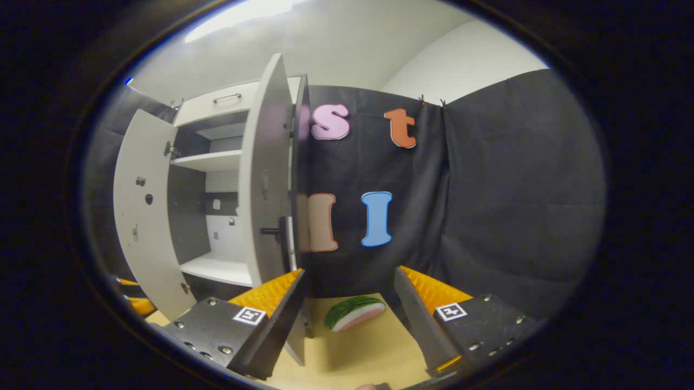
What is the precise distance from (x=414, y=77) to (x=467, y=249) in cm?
179.1

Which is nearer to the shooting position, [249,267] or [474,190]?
[249,267]

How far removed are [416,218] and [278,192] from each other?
77.5 cm

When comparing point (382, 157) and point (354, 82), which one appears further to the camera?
point (354, 82)

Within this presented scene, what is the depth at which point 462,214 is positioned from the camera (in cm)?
80.7

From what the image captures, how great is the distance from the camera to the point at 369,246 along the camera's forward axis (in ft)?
2.85

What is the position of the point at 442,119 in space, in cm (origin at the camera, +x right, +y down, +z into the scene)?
(63.4, -60.4, 92.1)

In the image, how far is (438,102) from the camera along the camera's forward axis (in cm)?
99.3

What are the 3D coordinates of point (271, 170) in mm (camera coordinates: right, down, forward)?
(-131, -57, 277)

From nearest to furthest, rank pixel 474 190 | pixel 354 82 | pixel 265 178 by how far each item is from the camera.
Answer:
1. pixel 265 178
2. pixel 474 190
3. pixel 354 82

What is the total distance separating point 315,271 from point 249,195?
771 millimetres

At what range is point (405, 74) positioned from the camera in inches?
55.08

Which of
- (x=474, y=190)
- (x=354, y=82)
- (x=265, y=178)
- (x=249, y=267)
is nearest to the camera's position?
(x=249, y=267)

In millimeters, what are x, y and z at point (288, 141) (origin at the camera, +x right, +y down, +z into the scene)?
(-155, -172, 413)

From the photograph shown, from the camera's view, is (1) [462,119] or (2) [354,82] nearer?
(1) [462,119]

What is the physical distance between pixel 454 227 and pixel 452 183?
29.3cm

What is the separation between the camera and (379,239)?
2.883 feet

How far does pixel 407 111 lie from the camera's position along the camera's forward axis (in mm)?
894

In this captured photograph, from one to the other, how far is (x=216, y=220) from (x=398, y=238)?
0.95 meters

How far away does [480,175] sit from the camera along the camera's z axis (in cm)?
70.3

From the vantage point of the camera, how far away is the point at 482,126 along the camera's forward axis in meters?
0.66

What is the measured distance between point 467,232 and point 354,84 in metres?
2.45

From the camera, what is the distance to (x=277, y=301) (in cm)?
8.7
